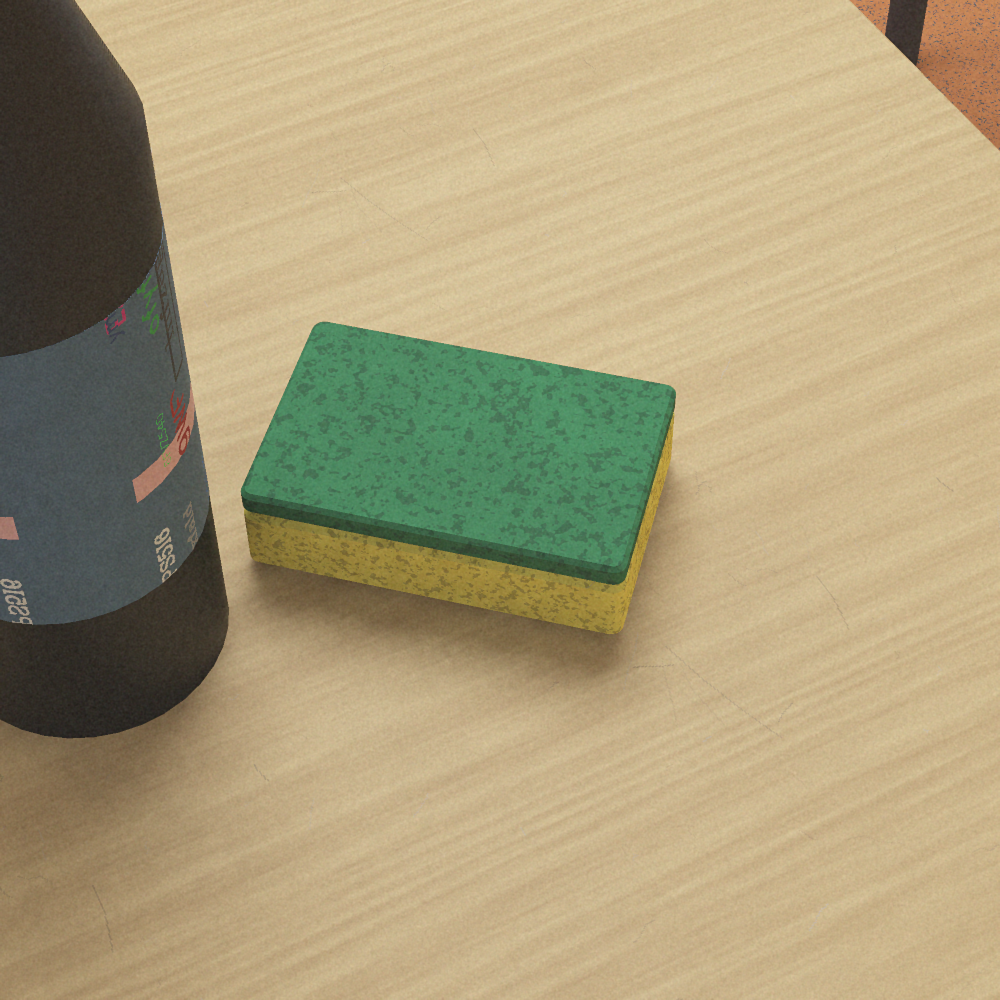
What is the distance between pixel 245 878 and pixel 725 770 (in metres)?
0.101

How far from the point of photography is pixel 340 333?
50.3 cm

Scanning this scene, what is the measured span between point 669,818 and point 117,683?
0.381 ft

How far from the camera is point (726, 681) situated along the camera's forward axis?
0.470 m

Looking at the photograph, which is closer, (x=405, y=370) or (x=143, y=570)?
(x=143, y=570)

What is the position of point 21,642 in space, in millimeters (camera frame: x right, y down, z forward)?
(-95, 28, 437)

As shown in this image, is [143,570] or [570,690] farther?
[570,690]

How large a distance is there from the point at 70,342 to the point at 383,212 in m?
0.198

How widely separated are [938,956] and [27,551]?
192 millimetres

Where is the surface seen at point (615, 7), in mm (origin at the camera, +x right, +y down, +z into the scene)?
(32, -139, 619)

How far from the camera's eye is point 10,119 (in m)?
0.348

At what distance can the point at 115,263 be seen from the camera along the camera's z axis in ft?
1.229

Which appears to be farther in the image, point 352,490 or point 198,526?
point 352,490

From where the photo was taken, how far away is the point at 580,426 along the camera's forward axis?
1.589 feet

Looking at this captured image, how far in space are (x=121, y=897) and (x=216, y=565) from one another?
0.235ft

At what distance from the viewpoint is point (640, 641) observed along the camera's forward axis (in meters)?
0.477

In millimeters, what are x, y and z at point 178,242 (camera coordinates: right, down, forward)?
(-82, -65, 559)

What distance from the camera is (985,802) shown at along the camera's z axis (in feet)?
1.476

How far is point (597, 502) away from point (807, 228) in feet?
0.417

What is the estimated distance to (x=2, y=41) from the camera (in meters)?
0.343

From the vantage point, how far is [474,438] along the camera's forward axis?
0.482 metres
